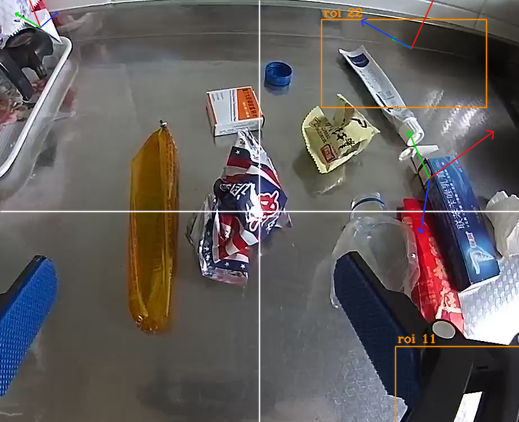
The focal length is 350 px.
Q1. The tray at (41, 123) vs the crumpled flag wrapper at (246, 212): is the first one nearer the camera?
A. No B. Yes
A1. A.

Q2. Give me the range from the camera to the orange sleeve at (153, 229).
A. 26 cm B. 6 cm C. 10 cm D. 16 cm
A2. A.

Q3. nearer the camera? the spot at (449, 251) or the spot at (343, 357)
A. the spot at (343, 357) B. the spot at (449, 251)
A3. A.

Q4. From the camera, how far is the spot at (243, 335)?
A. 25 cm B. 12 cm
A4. A.

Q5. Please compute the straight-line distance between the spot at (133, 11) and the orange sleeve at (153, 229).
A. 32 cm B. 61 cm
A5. A.

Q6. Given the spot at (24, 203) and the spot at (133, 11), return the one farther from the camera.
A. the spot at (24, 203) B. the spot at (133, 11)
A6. B.

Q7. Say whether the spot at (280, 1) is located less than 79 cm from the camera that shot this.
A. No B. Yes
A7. B.

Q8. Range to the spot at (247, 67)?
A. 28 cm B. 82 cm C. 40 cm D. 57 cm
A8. C.

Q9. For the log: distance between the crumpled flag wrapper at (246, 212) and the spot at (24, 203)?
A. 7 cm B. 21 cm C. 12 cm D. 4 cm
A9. B.

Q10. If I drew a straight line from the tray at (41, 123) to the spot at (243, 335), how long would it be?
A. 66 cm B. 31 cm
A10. B.

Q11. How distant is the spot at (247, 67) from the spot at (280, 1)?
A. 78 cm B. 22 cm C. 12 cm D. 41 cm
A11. C.

